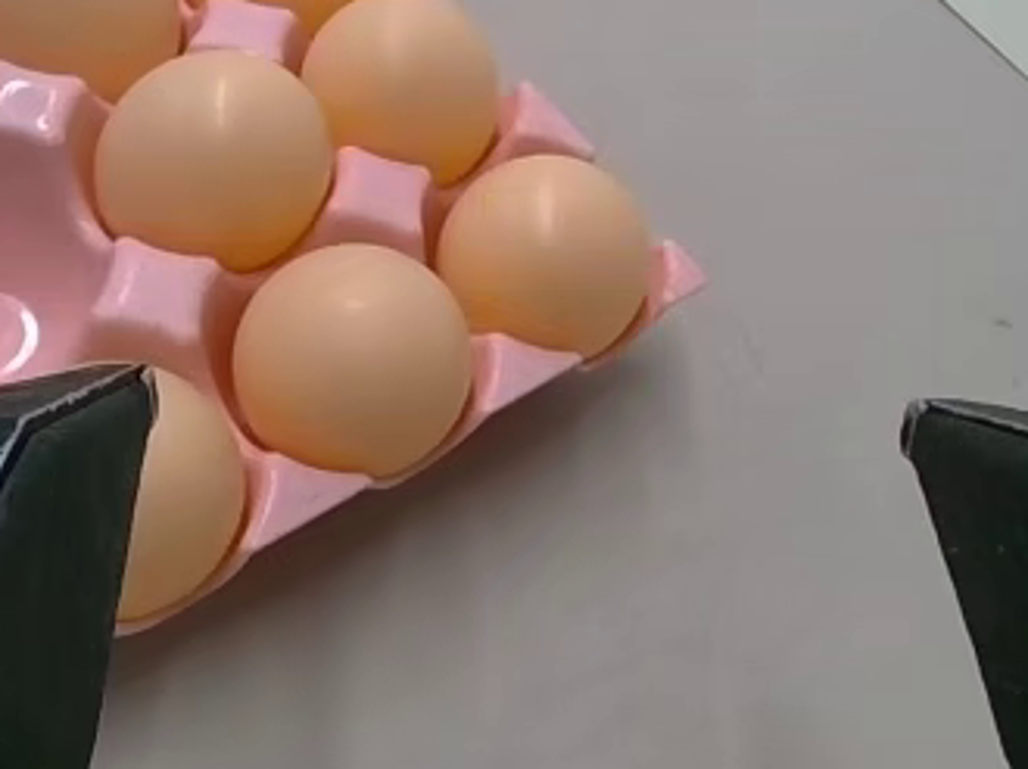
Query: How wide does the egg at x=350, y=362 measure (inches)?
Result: 1.5 in
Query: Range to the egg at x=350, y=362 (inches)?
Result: 7.6 in
